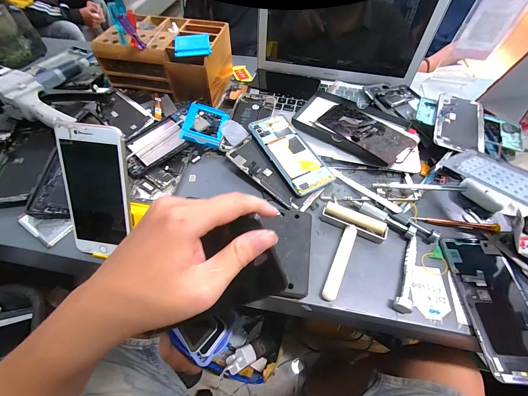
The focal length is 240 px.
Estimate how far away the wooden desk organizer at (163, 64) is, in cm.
46.4
